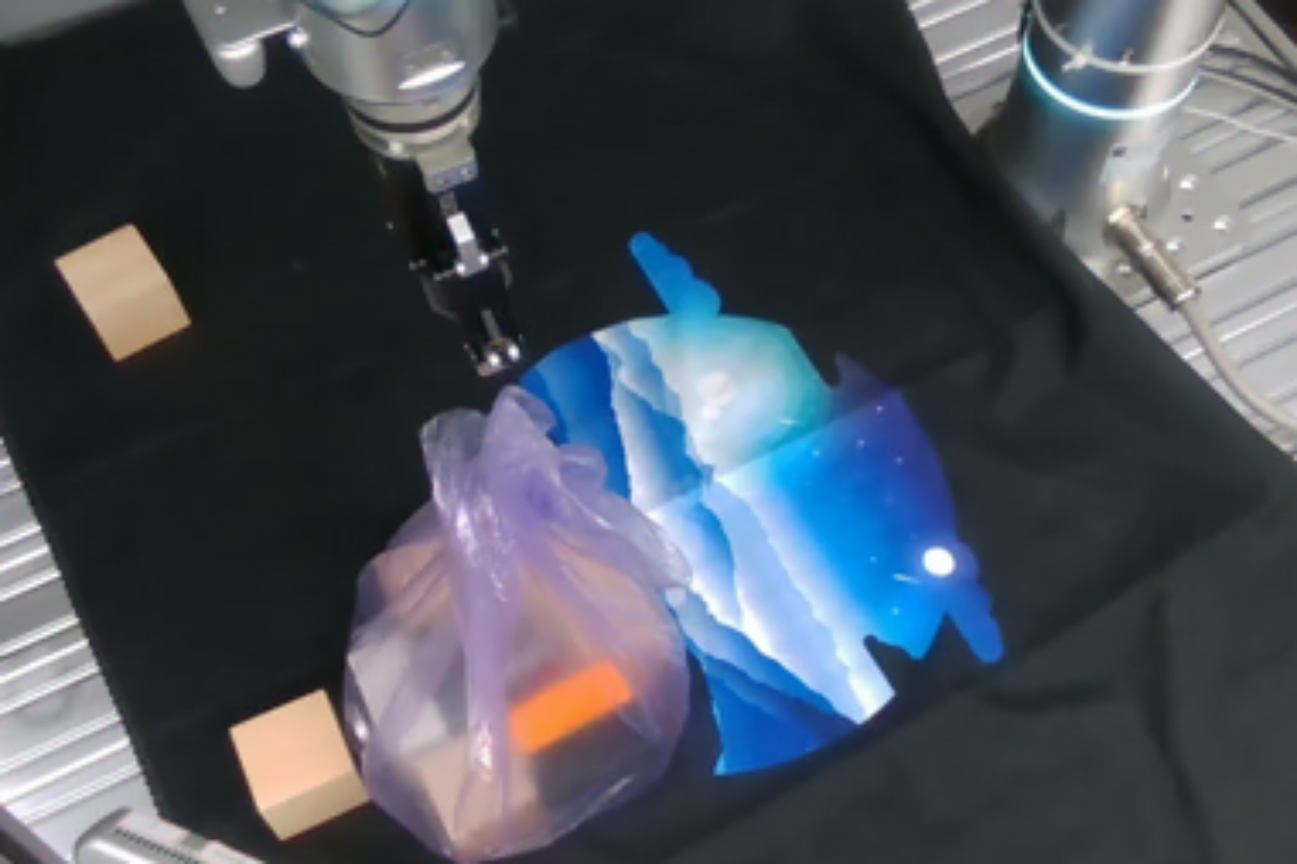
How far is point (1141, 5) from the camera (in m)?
0.995
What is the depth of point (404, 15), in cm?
70.1
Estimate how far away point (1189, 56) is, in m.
1.047
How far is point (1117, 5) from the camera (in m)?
1.002
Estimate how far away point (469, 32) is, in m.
0.733
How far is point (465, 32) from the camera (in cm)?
73.1
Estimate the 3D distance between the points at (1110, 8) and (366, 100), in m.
0.508
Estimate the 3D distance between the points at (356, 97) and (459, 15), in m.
0.067
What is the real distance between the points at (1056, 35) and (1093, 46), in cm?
3.1
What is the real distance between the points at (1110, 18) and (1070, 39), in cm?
3.9
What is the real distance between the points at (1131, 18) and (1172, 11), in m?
0.025
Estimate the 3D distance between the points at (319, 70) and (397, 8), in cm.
6.8
